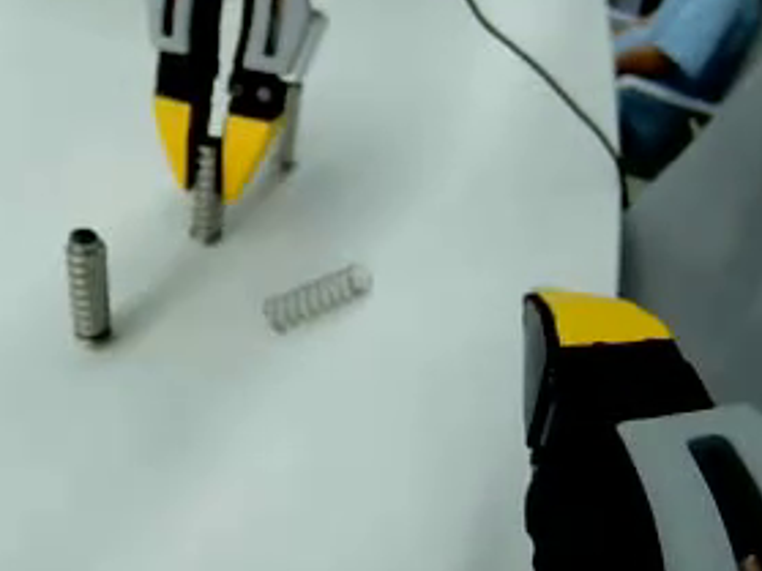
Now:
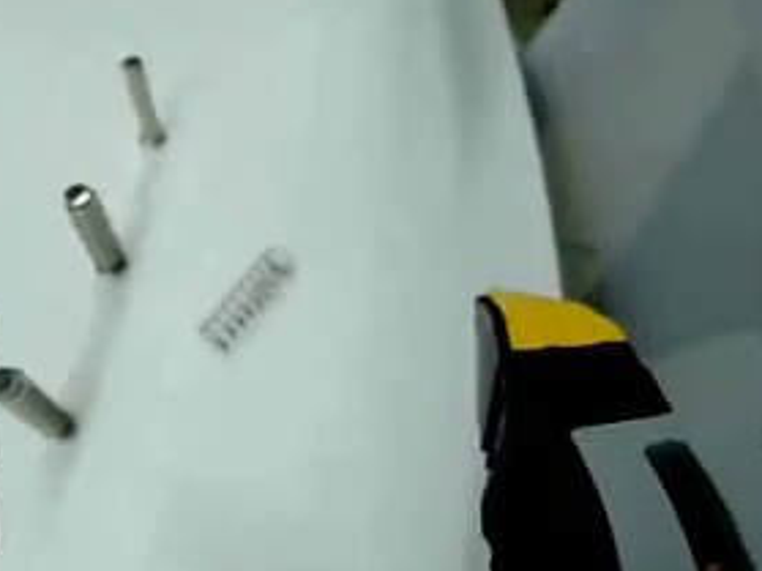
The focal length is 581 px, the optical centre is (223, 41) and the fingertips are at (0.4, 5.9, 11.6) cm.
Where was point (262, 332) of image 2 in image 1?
[325, 331]
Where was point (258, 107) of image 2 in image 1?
[382, 168]
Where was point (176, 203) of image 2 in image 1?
[284, 210]
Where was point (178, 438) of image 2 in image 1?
[222, 403]
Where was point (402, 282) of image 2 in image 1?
[471, 323]
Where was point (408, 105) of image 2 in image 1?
[513, 207]
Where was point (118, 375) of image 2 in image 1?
[178, 325]
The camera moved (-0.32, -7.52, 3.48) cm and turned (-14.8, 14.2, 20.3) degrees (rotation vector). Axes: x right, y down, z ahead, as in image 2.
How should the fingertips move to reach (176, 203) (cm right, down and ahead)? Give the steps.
Match in image 1: (284, 210)
Lens distortion: small
With the camera's turn undone = (284, 210) rotated by (14.8, -14.2, -20.3) degrees = (169, 52)
Disparity in y = 52 - 203 = -151 px
Pixels from centre = 52 - 41 = 11 px
Depth = (focal length * move down - pixels from centre * move ahead) / disparity = (581 * (-7.52) - 11 * 3.48) / (-151) = (-4369.12 - 38.28) / (-151) = -4407.4 / (-151) = 29.2 cm
Right of the camera ≈ -2.4 cm
Down from the camera ≈ 8.4 cm
From the fingertips = (right, down, depth) - fingertips = (-2.4, 8.4, 29.2) - (0.4, 5.9, 11.6) = (-2.8, 2.5, 17.6) cm
Is that point where the fingertips would close? no
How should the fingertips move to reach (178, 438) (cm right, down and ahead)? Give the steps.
Match in image 1: (222, 403)
Lens distortion: too large to triangulate
Depth by eye ≈ 19.4 cm
Right of the camera ≈ -1.8 cm
Down from the camera ≈ 16.0 cm
From the fingertips = (right, down, depth) - fingertips = (-1.8, 16.0, 19.4) - (0.4, 5.9, 11.6) = (-2.2, 10.1, 7.8) cm
Is that point where the fingertips would close? no
